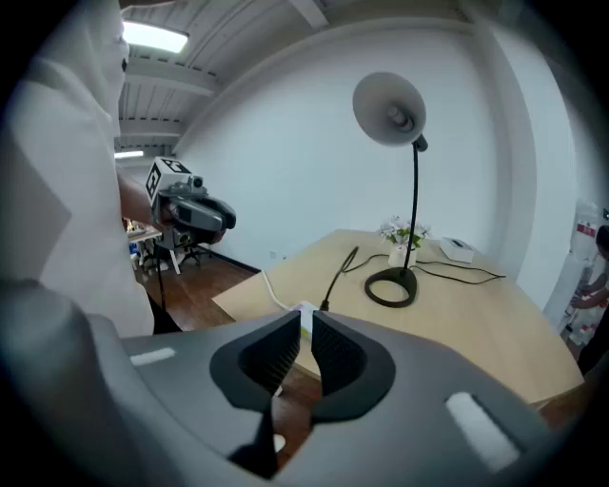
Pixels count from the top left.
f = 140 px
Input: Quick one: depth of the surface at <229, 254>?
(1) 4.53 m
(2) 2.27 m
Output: (2)
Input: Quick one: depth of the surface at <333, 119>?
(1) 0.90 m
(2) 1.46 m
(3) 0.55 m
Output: (1)
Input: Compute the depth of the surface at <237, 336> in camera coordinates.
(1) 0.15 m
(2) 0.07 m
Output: (2)
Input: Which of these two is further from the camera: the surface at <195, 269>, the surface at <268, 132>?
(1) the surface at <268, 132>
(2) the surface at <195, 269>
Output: (2)
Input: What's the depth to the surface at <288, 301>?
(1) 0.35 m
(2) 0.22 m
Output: (1)
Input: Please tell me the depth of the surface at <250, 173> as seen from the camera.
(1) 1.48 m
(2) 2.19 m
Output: (1)
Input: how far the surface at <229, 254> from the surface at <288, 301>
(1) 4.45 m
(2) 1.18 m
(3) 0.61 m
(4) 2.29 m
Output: (4)
